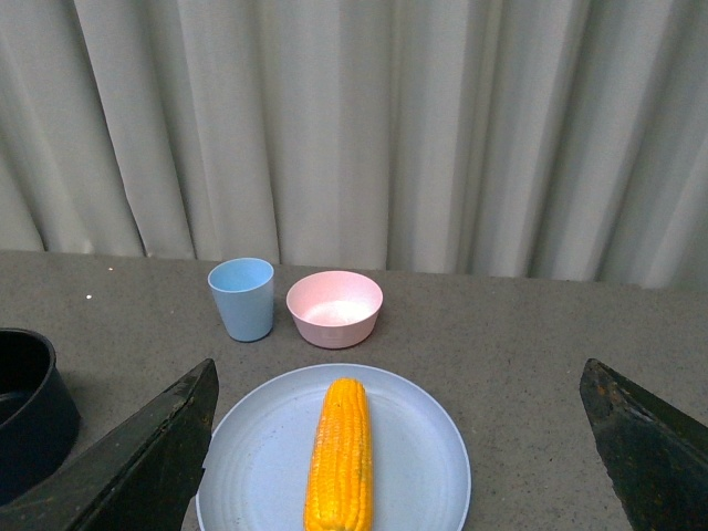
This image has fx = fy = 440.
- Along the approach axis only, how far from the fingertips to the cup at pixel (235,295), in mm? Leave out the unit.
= 345
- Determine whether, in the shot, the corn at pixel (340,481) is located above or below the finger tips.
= below
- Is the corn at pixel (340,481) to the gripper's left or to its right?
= left
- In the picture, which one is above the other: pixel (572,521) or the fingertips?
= the fingertips
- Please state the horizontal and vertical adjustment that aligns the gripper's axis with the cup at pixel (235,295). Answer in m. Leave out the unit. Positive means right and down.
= (-0.145, 0.207)
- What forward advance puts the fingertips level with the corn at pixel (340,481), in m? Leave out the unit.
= 0.128
